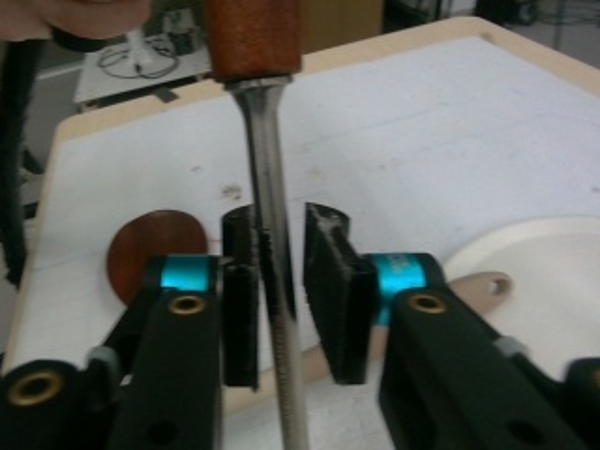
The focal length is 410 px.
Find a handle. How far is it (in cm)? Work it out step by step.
Location: (252, 25)
Edge pixels: (210, 41), (298, 37)
Apparent span = √((298 − 210)² + (41 − 37)²) = 88 px
Physical span ≈ 1.4 cm
Distance = focal length × physical span ÷ apparent span = 410 × 1.4 ÷ 88 = 6.5 cm
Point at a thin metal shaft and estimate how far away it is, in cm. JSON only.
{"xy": [257, 92], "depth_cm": 7.1}
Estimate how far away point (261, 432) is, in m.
0.205
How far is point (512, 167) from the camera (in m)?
0.312
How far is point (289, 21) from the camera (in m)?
0.065
